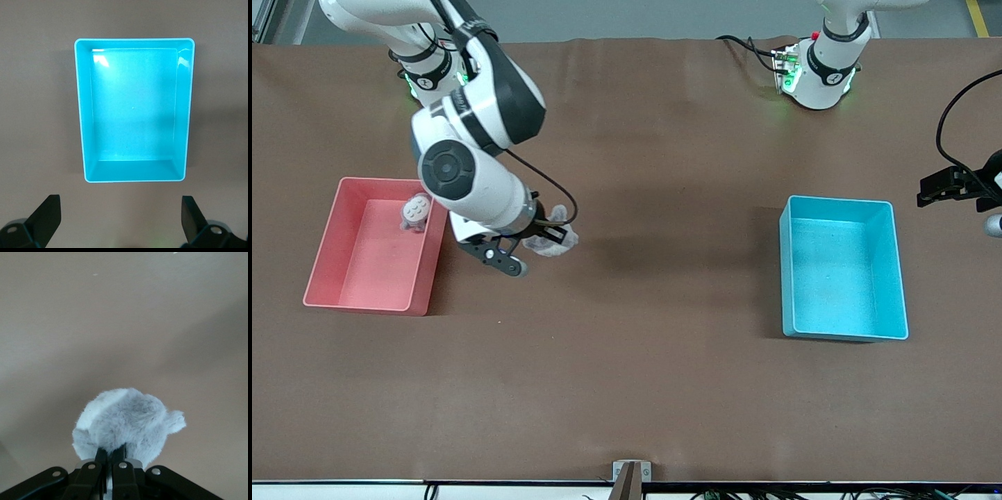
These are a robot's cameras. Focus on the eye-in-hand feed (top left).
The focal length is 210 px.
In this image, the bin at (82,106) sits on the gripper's left.
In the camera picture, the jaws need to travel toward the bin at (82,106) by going up.
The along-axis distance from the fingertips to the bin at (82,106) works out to 30.7 centimeters.
